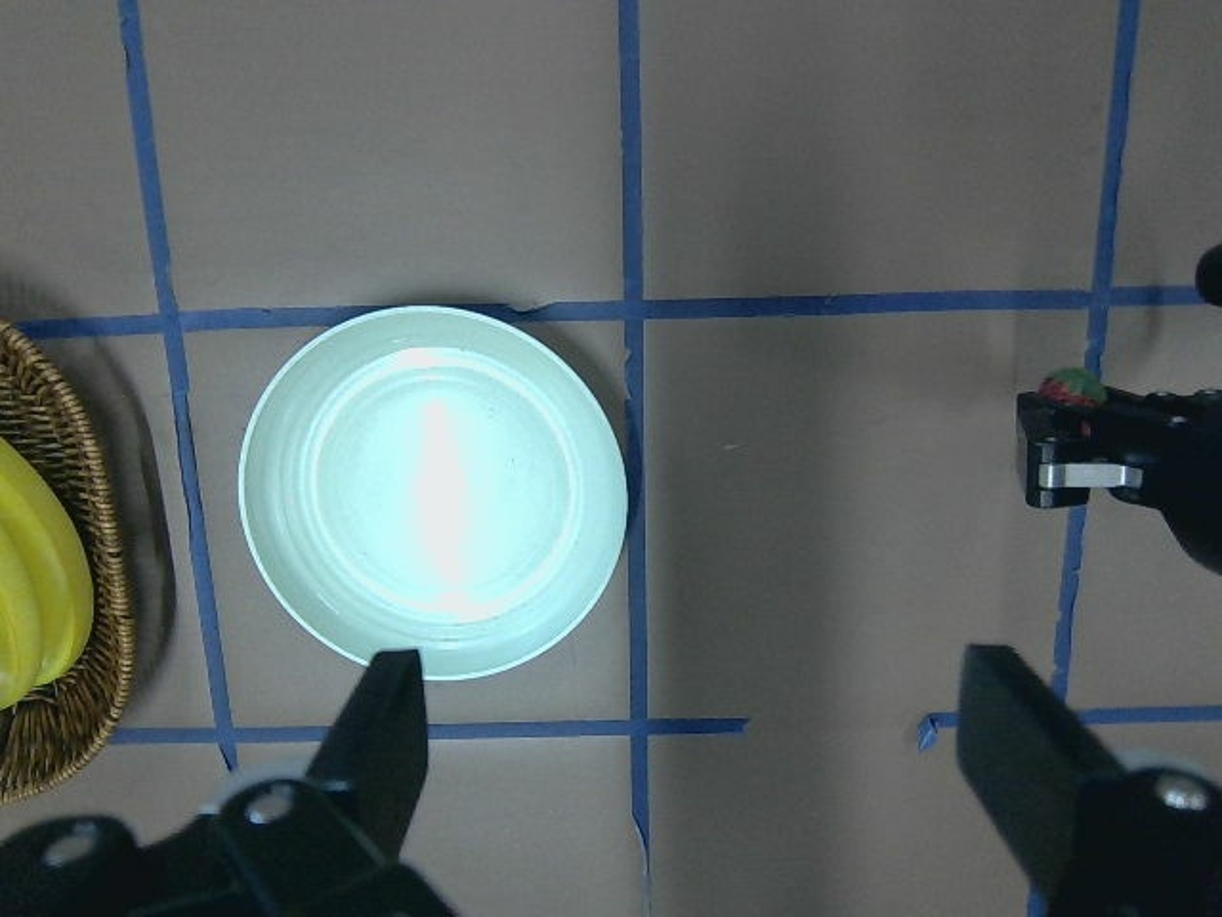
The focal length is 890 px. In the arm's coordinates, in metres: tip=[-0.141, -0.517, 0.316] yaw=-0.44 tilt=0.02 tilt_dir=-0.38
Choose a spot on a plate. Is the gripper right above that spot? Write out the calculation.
Plate: pixel (434, 495)
Where the gripper would land: (651, 407)
Gap right in the image: about -0.115 m
Gap up in the image: about -0.044 m
Image right, in the arm's axes = (cos(yaw), sin(yaw)) = (cos(-0.44), sin(-0.44)) = (0.905, -0.426)
Image up, in the arm's axes = (-sin(yaw), cos(yaw)) = (0.426, 0.905)
Move = gap right * image right + gap up * image up = -0.115 * (0.905, -0.426) + (-0.044) * (0.426, 0.905) = (-0.123, 0.009) m
Goal = tip + move = (-0.141, -0.517) + (-0.123, 0.009) = (-0.264, -0.508) m
Distance to move = sqrt((-0.123)^2 + 0.009^2) = 0.123 m
Lined up (within 0.02 m)? 0.123 >= 0.02, so no
